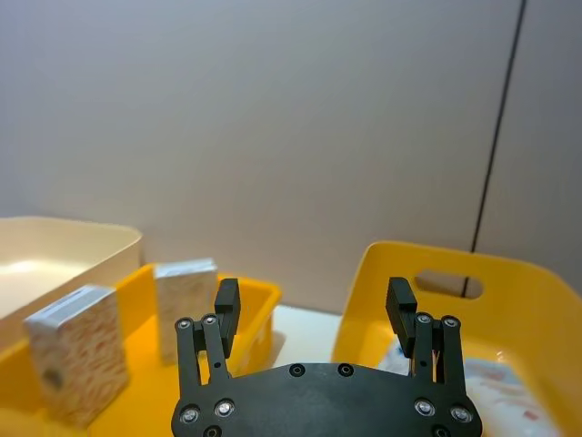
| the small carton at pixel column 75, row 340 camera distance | 10.9 inches |
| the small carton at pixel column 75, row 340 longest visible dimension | 4.2 inches |
